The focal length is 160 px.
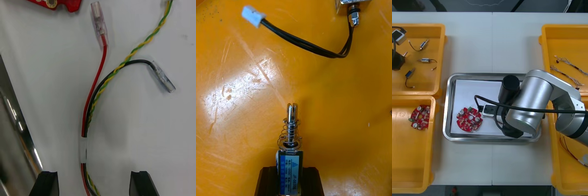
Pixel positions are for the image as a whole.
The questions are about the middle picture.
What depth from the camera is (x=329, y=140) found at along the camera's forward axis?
0.101 meters

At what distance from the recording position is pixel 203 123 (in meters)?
0.105

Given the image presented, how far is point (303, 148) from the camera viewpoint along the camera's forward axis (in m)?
0.102

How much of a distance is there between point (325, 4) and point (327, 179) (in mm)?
108

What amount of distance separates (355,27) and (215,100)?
0.097 metres

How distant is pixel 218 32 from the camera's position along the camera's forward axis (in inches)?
3.85

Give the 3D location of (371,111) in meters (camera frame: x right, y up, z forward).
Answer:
(0.046, -0.008, 0.097)

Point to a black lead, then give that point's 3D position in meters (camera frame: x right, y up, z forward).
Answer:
[306, 43], at (0.005, 0.023, 0.068)

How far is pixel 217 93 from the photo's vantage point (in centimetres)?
10.2

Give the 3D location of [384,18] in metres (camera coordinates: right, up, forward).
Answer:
(0.052, 0.045, 0.091)

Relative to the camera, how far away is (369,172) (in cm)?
10.2

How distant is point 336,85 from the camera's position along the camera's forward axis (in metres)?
0.097

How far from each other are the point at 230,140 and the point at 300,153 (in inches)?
1.88

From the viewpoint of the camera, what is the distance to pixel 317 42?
0.310 feet
